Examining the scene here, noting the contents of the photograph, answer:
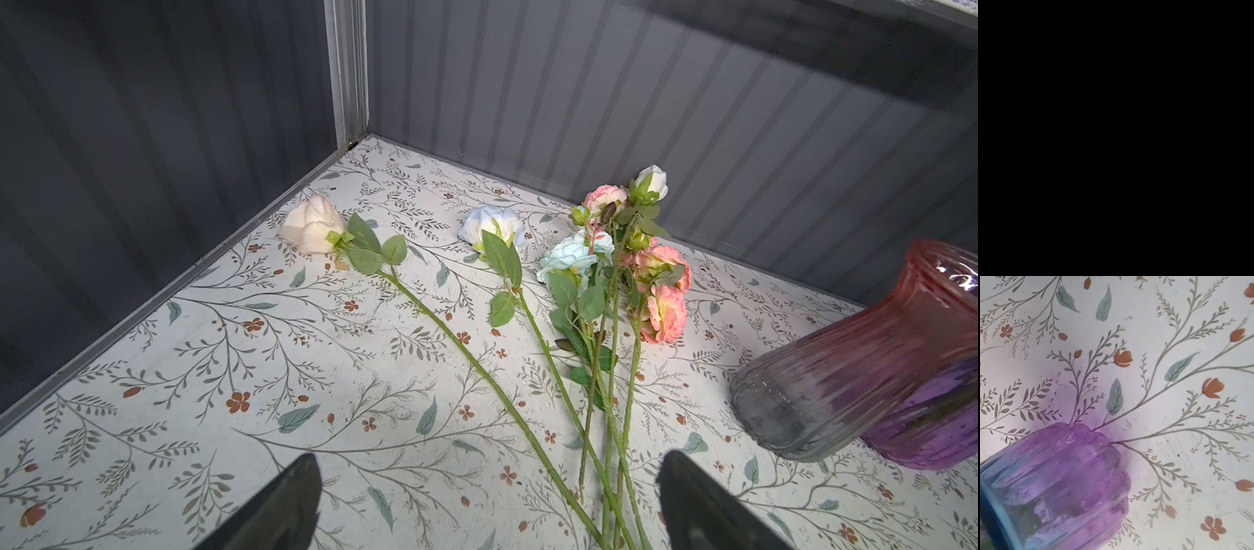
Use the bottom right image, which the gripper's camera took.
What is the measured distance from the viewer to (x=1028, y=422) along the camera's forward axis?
0.303 meters

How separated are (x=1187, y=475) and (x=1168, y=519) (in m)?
0.039

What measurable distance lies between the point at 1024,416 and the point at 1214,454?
172mm

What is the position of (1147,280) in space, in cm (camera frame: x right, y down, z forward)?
(2.3, -11.1, 29.1)

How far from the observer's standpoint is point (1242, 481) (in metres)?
0.280

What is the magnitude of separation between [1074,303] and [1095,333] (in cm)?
3.6

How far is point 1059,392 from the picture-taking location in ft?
0.981

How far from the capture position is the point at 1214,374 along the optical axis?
0.283m

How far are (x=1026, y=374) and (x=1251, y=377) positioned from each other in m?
0.193

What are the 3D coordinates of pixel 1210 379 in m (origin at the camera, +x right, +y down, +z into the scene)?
(0.069, -0.026, 0.284)

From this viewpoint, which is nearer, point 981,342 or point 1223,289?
point 1223,289

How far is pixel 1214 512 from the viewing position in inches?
11.09

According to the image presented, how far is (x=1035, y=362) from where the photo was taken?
0.993 feet

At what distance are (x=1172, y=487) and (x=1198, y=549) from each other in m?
0.049

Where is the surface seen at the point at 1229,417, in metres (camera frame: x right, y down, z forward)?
(0.082, 0.003, 0.281)

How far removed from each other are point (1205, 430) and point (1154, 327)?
92 millimetres

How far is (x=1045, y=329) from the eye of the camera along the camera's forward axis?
0.991ft

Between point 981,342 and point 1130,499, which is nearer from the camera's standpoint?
point 1130,499

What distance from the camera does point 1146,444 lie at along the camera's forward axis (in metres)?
0.289

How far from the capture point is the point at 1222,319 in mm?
283
